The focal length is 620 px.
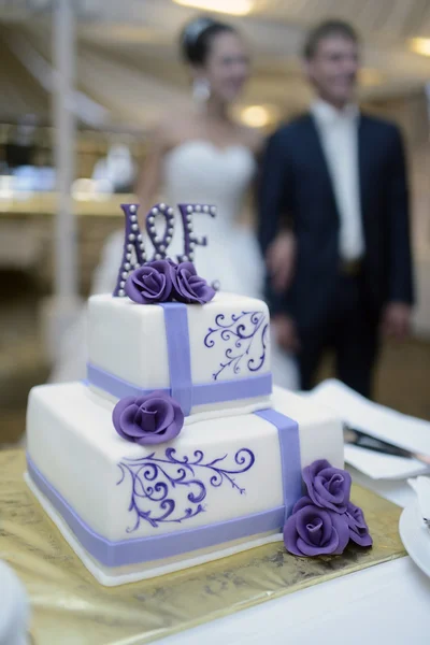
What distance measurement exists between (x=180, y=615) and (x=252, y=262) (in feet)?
6.55

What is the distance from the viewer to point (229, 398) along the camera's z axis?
3.08 feet

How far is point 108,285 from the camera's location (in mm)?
2621

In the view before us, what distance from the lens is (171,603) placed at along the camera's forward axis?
729mm

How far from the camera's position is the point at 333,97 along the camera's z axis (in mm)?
2172

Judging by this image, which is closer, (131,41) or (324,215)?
(324,215)

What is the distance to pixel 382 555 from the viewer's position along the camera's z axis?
33.4 inches

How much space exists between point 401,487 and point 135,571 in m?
0.53

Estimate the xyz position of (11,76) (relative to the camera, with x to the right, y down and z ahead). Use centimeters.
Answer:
(-235, -283, 716)

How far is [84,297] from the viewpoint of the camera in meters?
6.71

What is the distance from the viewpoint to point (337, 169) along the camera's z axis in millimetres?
2154

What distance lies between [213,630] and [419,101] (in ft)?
25.0

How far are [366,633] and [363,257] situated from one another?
5.24ft

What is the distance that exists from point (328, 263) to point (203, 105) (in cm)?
92

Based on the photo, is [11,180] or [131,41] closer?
[131,41]

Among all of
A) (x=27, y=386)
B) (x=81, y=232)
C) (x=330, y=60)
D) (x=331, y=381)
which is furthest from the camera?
(x=81, y=232)

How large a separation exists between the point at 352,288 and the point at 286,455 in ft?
4.46

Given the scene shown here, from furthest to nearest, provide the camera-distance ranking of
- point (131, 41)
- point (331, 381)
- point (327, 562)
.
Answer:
point (131, 41)
point (331, 381)
point (327, 562)

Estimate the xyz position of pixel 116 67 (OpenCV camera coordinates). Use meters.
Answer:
(-1.12, -2.91, 7.07)

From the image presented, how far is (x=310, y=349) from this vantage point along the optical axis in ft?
7.33

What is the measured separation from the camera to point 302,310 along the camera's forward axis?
86.6 inches

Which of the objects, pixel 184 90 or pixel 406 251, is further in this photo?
pixel 184 90

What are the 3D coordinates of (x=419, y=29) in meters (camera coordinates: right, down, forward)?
(1.56, -2.23, 4.72)
